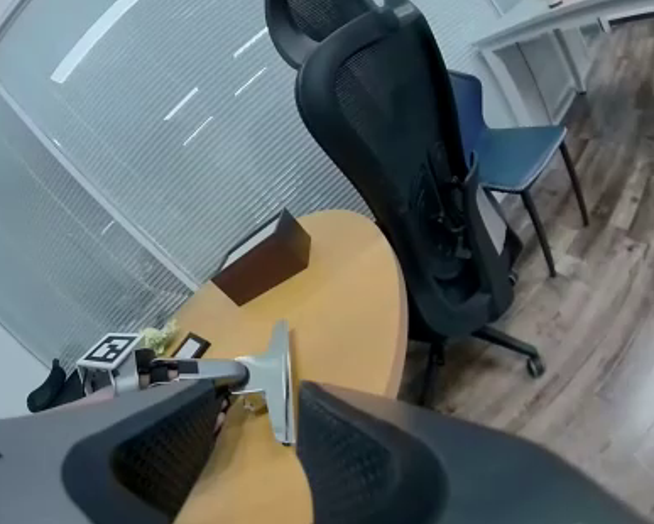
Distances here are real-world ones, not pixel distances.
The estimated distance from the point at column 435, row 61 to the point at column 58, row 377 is 193 centimeters.
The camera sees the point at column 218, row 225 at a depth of 95 centimeters.
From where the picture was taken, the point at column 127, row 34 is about 58 centimeters away.
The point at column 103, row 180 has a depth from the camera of 73 centimeters.
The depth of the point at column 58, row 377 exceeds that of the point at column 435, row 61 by 25 centimeters.
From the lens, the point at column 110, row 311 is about 91 centimeters away.
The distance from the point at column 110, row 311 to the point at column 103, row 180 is 63 centimeters.
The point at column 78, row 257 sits 78 centimeters from the camera.
